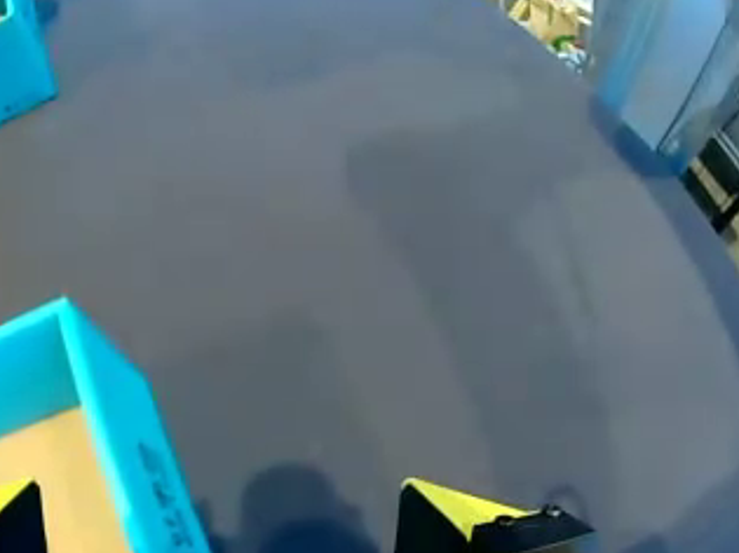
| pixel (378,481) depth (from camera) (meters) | 0.343 |
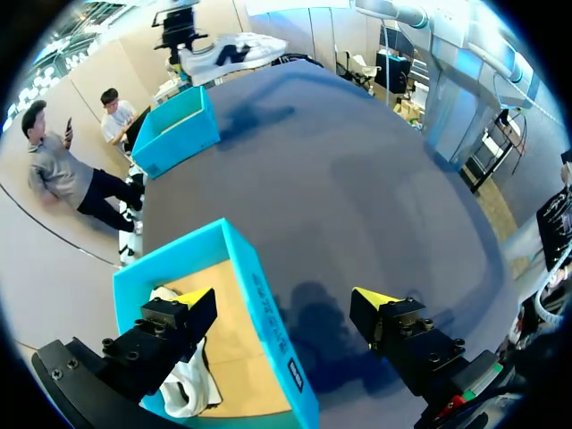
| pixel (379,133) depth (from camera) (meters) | 0.499 |
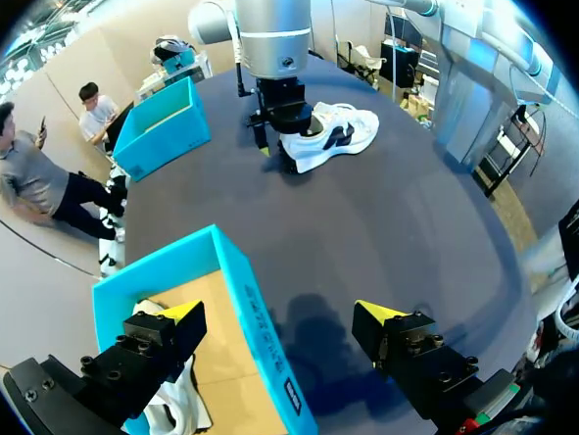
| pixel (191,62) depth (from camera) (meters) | 1.411 |
